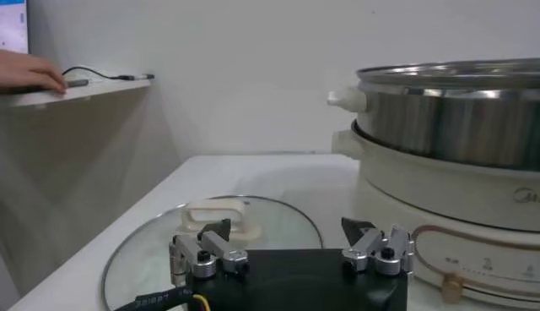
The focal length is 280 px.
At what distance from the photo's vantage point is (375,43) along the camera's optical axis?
0.625 metres

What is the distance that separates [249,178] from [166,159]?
1.037 ft

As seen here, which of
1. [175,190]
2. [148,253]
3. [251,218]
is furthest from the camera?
[175,190]

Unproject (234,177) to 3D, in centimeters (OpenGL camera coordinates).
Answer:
(-8.2, -4.1, -60.8)

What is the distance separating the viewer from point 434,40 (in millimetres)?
608

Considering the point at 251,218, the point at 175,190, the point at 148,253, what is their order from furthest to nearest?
the point at 175,190 → the point at 251,218 → the point at 148,253

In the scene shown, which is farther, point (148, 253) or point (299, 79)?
point (299, 79)

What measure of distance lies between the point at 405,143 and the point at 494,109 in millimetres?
76

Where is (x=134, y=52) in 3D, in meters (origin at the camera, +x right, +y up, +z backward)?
(-0.352, 0.267, -0.700)

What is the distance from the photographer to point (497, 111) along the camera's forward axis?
210 millimetres

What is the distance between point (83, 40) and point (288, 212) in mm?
695

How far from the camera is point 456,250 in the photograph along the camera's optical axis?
10.26 inches

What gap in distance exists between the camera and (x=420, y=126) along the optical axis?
0.253 m

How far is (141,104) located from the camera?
742 mm

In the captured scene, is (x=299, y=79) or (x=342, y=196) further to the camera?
(x=299, y=79)

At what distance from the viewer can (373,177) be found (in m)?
0.330

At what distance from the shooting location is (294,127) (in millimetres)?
713

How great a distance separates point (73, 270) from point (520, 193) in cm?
48.9

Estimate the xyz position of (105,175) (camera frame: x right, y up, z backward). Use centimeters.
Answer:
(-50.3, -5.2, -82.6)

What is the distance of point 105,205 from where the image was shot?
0.864 metres

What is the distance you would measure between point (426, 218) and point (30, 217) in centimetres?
116.3

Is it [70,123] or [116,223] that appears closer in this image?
[116,223]

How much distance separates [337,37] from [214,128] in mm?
377
